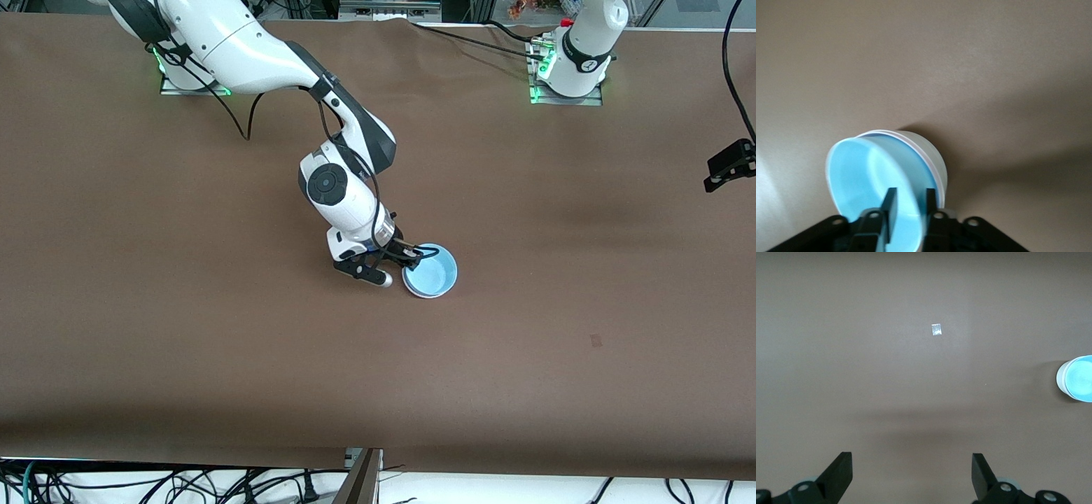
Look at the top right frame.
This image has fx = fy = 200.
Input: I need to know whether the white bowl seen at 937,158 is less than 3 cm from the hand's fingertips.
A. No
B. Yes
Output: A
